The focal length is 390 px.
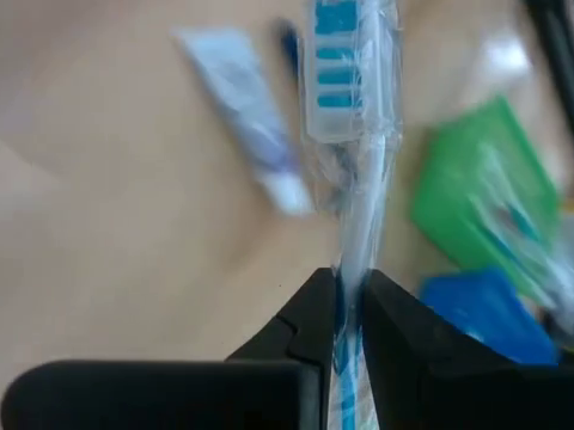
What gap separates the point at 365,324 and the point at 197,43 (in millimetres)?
165

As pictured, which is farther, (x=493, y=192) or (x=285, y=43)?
(x=493, y=192)

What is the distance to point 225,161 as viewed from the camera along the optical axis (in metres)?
0.206

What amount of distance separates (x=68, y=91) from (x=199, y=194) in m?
0.069

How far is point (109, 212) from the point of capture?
6.80 inches

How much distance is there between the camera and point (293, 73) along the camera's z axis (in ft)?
0.763

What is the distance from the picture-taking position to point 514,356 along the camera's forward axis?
35.1cm

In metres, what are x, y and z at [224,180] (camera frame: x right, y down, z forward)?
(-0.032, -0.018, 0.205)

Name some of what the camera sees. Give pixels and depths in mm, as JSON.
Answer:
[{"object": "small toothpaste tube", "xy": [242, 114], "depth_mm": 197}, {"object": "toothbrush", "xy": [355, 155], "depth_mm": 99}]

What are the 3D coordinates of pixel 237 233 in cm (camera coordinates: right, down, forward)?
(-2.6, 1.0, 20.9)

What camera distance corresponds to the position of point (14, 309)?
0.153 m

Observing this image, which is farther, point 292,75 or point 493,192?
point 493,192

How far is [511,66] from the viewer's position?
413 mm

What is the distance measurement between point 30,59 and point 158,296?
4.32 inches

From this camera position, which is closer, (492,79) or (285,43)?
(285,43)

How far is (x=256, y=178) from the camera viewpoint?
8.53 inches

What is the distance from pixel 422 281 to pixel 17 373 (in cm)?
26.4

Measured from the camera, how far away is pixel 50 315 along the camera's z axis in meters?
0.160
